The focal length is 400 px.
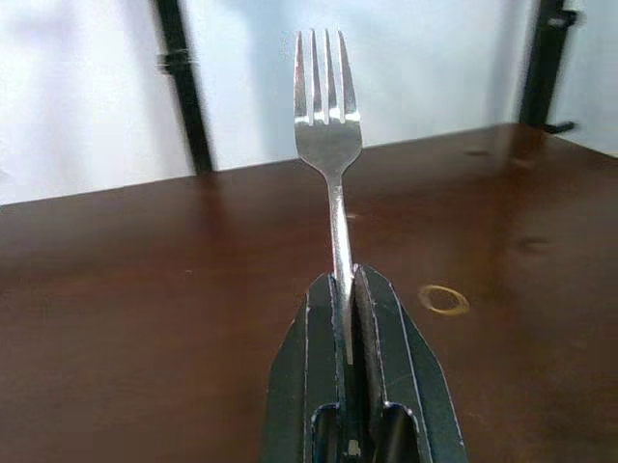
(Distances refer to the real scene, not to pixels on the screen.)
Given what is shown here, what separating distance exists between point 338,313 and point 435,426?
30 millimetres

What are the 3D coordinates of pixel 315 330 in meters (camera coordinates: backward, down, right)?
(-0.081, 0.021, 0.000)

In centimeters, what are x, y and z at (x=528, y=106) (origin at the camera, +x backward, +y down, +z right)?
(-89.6, -28.4, 49.2)

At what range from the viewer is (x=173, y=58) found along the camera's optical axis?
2.129 feet

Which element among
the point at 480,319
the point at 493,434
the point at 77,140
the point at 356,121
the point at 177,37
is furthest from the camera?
the point at 77,140

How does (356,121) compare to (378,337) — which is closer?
(378,337)

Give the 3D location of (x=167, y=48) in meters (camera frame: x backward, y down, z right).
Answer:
(-0.646, -0.301, -0.242)

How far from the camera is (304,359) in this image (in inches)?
2.98

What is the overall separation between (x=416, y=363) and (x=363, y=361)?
0.050 ft

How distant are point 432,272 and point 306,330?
0.997 ft

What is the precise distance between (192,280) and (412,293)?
0.207 m

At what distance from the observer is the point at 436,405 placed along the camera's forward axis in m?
0.067

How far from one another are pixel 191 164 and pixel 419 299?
0.547 metres

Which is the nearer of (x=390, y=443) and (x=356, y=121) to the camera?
(x=390, y=443)

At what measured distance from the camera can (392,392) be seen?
68 mm

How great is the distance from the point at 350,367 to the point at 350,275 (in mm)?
26

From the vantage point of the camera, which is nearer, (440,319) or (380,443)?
(380,443)

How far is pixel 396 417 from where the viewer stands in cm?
6.6

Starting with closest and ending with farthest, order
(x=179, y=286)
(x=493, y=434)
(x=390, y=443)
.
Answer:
(x=390, y=443), (x=493, y=434), (x=179, y=286)

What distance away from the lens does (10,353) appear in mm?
301

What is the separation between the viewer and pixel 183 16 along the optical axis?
650mm

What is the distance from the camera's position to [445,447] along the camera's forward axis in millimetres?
61

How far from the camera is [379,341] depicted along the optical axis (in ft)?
0.253
